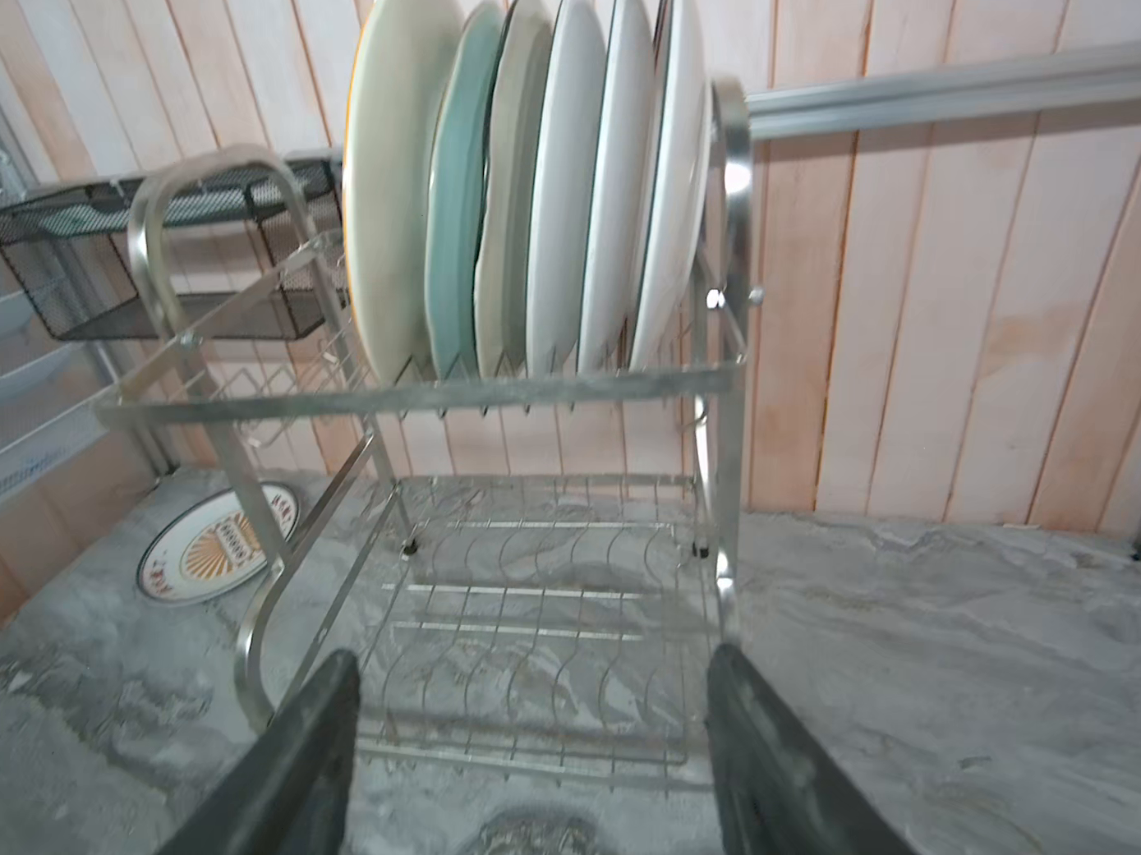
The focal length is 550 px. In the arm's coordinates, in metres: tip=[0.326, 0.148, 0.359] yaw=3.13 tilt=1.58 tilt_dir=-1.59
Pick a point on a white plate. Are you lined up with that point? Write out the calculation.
White plate: at (413, 20)
Where the gripper would land if it went straight down: below the picture
Gap right in the picture ≈ -0.028 m
Gap up in the picture ≈ 0.208 m
Picture right, in the arm's axes = (cos(yaw), sin(yaw)) = (cos(3.13), sin(3.13)) = (-1.000, 0.012)
Picture up, in the arm's axes = (-sin(yaw), cos(yaw)) = (-0.012, -1.000)
Move = gap right · picture right + gap up · picture up = -0.028 · (-1.000, 0.012) + 0.208 · (-0.012, -1.000) = (0.026, -0.208) m
New position = tip + move = (0.326, 0.148) + (0.026, -0.208) = (0.352, -0.060) m
Length of the move = √(0.026² + (-0.208)²) = 0.210 m
Lined up (within 0.02 m)? 0.210 ≥ 0.02, so no
